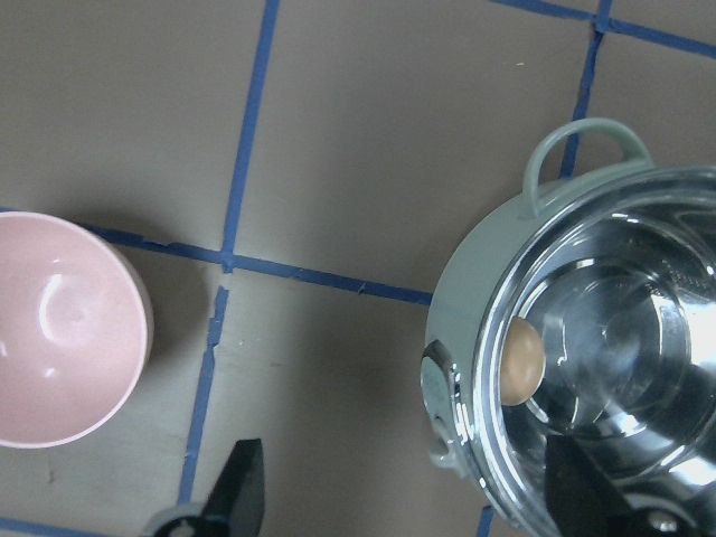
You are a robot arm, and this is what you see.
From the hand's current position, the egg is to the right.
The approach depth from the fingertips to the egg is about 17.7 cm.
